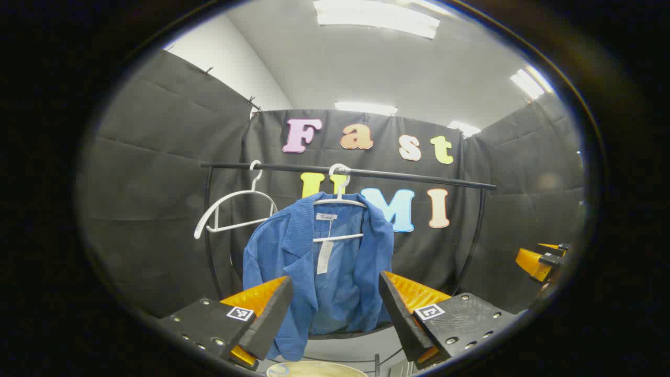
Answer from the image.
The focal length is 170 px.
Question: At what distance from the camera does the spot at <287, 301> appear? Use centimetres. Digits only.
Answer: 11.5

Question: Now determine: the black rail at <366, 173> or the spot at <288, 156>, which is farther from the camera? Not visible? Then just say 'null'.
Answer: spot at <288, 156>

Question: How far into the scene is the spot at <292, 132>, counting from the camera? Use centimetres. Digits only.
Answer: 122.6

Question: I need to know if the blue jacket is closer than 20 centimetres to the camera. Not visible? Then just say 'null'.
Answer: No

